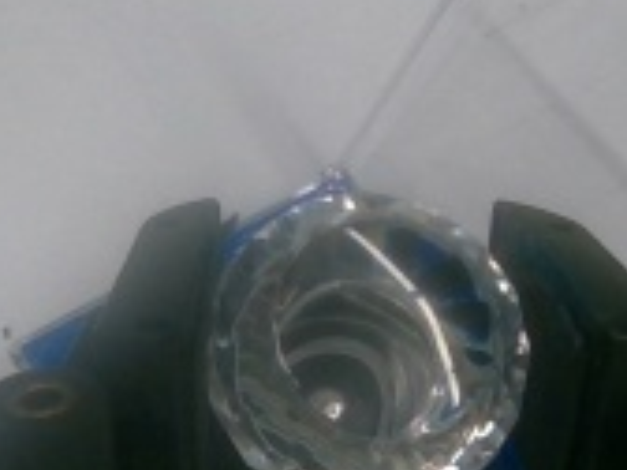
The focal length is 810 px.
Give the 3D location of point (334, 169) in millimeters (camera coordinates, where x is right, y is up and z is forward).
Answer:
(5, 17, 214)

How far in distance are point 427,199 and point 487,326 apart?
0.423ft

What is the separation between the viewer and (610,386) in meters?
0.076

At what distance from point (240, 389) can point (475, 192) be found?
5.63 inches

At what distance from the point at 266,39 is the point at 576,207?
9.8 centimetres

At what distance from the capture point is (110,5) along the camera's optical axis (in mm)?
233

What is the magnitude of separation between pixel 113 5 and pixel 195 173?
0.203 ft

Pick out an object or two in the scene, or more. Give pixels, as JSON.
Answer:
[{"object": "stamp", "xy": [371, 359]}]

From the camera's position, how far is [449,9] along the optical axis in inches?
9.67

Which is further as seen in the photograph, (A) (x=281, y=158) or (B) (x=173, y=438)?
(A) (x=281, y=158)

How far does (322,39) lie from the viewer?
235mm

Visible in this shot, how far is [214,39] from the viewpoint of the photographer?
231 millimetres

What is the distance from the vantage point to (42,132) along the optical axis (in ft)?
0.692

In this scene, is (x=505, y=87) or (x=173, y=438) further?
(x=505, y=87)

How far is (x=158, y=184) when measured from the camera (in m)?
0.207

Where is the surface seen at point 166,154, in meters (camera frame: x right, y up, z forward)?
(-0.039, 0.021, 0.211)

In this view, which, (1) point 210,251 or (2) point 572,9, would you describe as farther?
(2) point 572,9

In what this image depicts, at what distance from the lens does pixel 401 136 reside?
0.222 m
